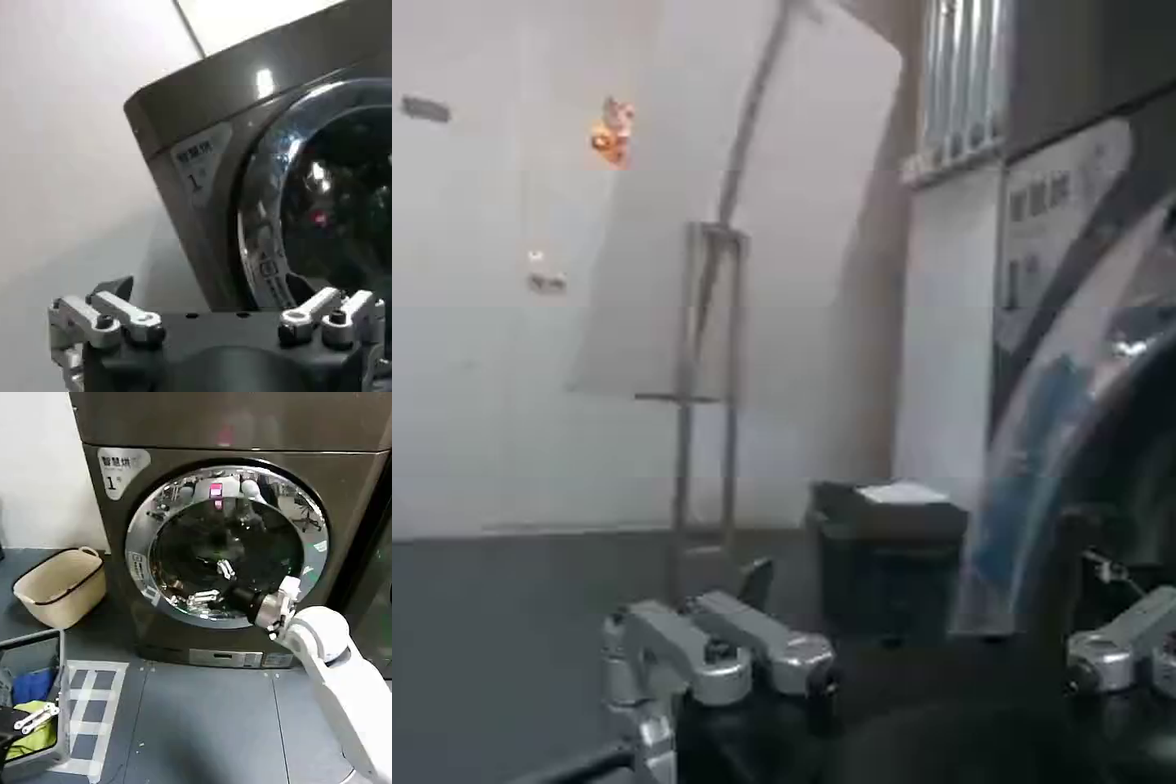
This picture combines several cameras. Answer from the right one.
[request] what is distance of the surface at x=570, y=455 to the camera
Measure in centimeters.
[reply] 327.8 centimeters
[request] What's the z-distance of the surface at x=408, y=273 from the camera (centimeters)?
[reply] 306.1 centimeters
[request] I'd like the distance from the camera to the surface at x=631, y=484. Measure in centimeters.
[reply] 337.9 centimeters
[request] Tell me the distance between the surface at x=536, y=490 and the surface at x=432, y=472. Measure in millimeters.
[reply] 394 millimeters
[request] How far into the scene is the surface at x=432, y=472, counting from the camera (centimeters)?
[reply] 309.9 centimeters
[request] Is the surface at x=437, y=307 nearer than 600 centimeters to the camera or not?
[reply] yes
